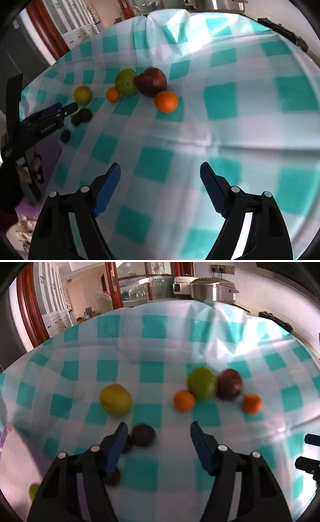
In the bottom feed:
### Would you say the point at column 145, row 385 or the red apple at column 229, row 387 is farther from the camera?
The point at column 145, row 385, by depth.

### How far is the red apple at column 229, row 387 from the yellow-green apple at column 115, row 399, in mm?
Approximately 213 millimeters.

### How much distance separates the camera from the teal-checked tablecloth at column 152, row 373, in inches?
11.5 inches from the camera.

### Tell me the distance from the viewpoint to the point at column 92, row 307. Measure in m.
It's about 3.767 meters away.

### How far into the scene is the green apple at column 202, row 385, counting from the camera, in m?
I'd estimate 0.209 meters.

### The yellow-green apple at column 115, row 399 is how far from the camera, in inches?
The yellow-green apple at column 115, row 399 sits about 8.0 inches away.

